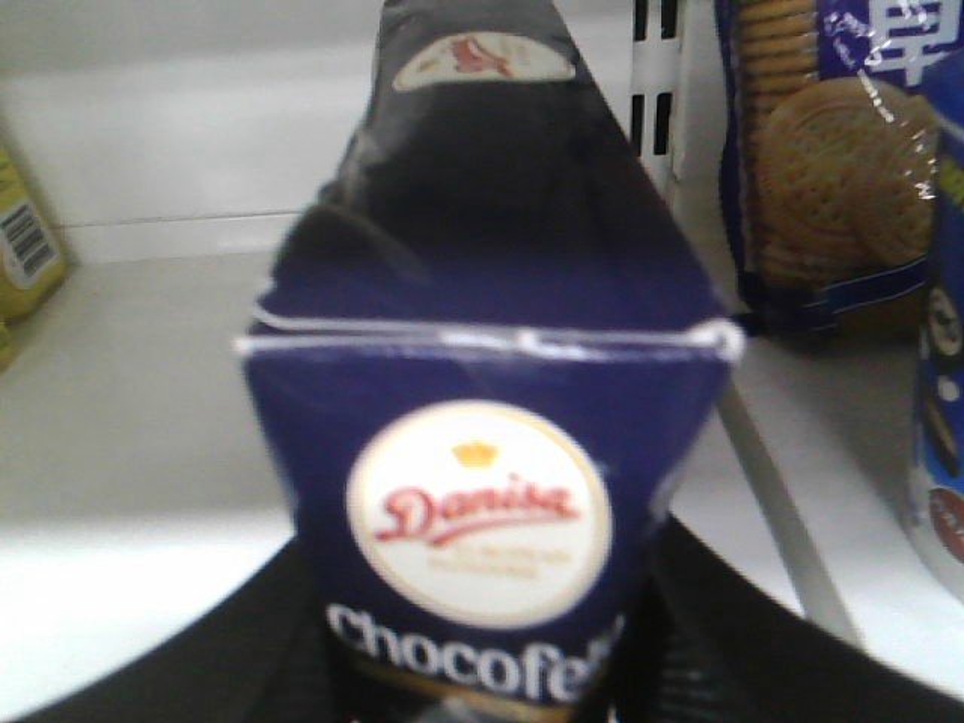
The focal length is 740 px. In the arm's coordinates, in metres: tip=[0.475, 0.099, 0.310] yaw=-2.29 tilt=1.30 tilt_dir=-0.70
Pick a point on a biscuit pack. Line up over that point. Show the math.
Biscuit pack: pixel (829, 167)
Spot straight below the gripper: (485, 527)
Gap right in the image ≈ 0.104 m
Gap up in the image ≈ 0.133 m
Image right, in the arm's axes = (cos(yaw), sin(yaw)) = (cos(-2.29), sin(-2.29)) = (-0.659, -0.752)
Image up, in the arm's axes = (-sin(yaw), cos(yaw)) = (0.752, -0.659)
Move = gap right * image right + gap up * image up = 0.104 * (-0.659, -0.752) + 0.133 * (0.752, -0.659) = (0.031, -0.166) m
New position = tip + move = (0.475, 0.099) + (0.031, -0.166) = (0.506, -0.067) m
Length of the move = sqrt(0.031^2 + (-0.166)^2) = 0.169 m
Lined up before the move (within 0.02 m)? 0.169 >= 0.02, so no
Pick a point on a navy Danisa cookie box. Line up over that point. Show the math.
Navy Danisa cookie box: pixel (482, 514)
Spot straight below the gripper: (485, 527)
Gap right in the image ≈ 0.002 m
Gap up in the image ≈ -0.037 m
Image right, in the arm's axes = (cos(yaw), sin(yaw)) = (cos(-2.29), sin(-2.29)) = (-0.659, -0.752)
Image up, in the arm's axes = (-sin(yaw), cos(yaw)) = (0.752, -0.659)
Move = gap right * image right + gap up * image up = 0.002 * (-0.659, -0.752) + (-0.037) * (0.752, -0.659) = (-0.029, 0.023) m
New position = tip + move = (0.475, 0.099) + (-0.029, 0.023) = (0.446, 0.122) m
Length of the move = sqrt((-0.029)^2 + 0.023^2) = 0.037 m
Lined up before the move (within 0.02 m)? 0.037 >= 0.02, so no
